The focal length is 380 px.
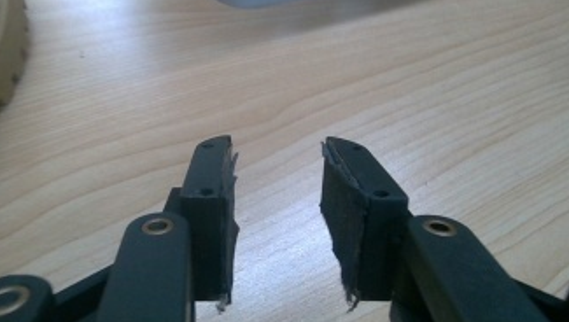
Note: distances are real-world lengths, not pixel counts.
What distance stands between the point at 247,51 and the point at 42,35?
122 mm

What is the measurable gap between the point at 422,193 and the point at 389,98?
0.067m

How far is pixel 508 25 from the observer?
31.5 centimetres

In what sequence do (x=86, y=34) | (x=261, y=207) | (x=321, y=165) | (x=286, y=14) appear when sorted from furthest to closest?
(x=286, y=14), (x=86, y=34), (x=321, y=165), (x=261, y=207)

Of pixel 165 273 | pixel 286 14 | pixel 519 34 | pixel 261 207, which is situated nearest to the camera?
pixel 165 273

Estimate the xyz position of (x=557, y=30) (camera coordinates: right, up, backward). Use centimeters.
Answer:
(21.6, 10.3, -32.3)

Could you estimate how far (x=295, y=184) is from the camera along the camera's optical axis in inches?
7.23

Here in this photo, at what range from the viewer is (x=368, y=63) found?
25.2cm

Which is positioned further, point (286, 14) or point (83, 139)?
point (286, 14)

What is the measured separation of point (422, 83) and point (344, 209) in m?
0.183

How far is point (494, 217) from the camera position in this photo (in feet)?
0.637

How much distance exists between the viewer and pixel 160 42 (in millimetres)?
229

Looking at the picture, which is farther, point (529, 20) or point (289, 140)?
point (529, 20)

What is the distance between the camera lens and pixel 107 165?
171 mm

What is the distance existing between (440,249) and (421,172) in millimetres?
140

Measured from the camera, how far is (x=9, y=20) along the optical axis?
0.598 feet

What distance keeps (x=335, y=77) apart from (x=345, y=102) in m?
0.021

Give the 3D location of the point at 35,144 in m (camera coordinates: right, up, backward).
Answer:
(-0.117, 0.008, -0.170)

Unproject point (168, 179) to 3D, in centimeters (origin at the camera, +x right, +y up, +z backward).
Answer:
(-5.4, -0.9, -17.2)

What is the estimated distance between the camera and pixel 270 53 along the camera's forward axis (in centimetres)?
24.1

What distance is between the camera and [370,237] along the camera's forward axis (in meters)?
0.082

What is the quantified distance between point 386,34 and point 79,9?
0.676ft

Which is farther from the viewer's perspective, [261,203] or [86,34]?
[86,34]
